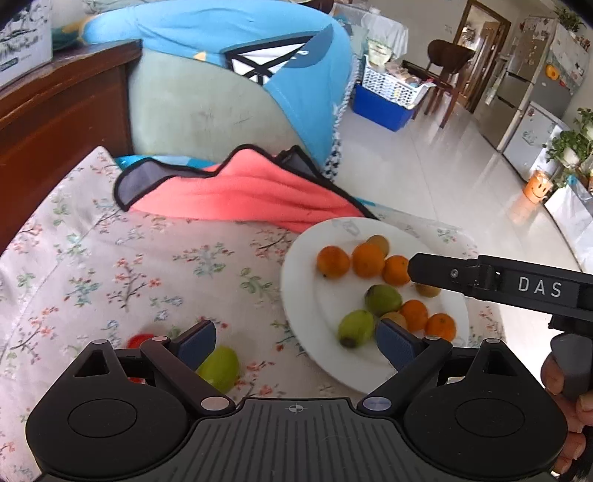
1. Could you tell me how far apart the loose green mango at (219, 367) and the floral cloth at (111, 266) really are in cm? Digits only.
15.2
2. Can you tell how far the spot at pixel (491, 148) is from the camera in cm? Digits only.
218.3
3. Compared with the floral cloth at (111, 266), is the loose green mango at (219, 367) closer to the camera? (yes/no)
yes
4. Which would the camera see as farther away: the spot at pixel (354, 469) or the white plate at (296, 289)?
white plate at (296, 289)
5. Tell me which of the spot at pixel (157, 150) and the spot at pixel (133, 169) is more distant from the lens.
spot at pixel (157, 150)
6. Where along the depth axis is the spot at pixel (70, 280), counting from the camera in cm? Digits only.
20.1
